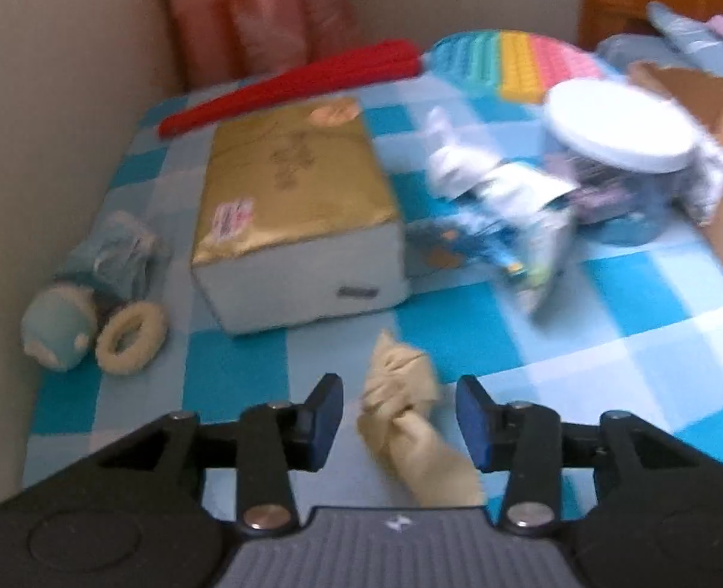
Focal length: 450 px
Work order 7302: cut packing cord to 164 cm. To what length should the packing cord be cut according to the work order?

The packing cord should be cut to 164 cm.

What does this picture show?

A dark gripper reaches toward a knotted beige item on a blue and white checked tablecloth, with a gold-topped box, a white-lidded jar and other objects behind it.

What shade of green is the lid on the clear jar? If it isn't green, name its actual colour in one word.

White

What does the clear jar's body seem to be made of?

It seems to be made of clear plastic.

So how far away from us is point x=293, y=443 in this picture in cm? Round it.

10 cm

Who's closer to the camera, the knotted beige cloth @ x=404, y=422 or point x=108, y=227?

the knotted beige cloth @ x=404, y=422

